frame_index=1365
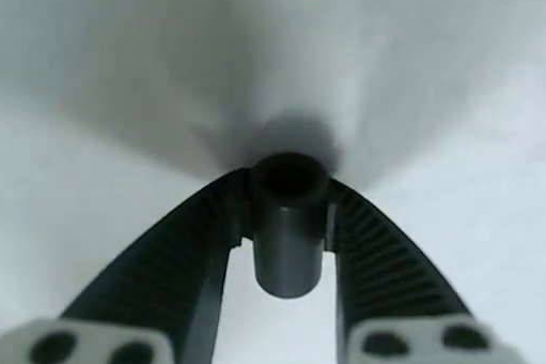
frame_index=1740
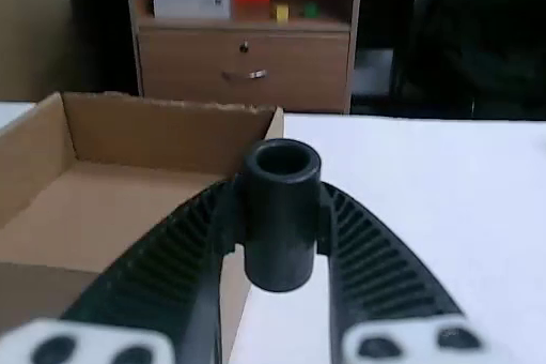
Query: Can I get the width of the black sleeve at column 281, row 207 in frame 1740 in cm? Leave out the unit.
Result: 1.9
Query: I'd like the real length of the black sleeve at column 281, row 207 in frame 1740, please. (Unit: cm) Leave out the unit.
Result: 4.0
